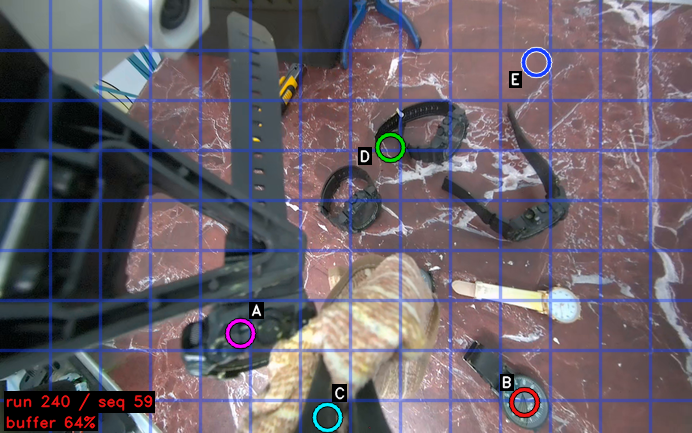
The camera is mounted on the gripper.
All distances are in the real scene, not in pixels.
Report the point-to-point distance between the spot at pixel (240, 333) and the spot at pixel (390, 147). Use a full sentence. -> The distance from the spot at pixel (240, 333) to the spot at pixel (390, 147) is 0.293 meters.
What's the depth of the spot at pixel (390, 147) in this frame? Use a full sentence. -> The depth of the spot at pixel (390, 147) is 0.330 meters.
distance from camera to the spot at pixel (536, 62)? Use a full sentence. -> Looking through the camera, the spot at pixel (536, 62) is about 0.314 meters away.
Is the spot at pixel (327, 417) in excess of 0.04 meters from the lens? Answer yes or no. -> yes
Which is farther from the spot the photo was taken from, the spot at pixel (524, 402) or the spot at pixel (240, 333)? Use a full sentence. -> Looking at the spot at pixel (524, 402) and the spot at pixel (240, 333), the one further back is the spot at pixel (524, 402).
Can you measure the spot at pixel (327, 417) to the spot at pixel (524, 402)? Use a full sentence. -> Going straight from the spot at pixel (327, 417) to the spot at pixel (524, 402) covers 0.261 meters.
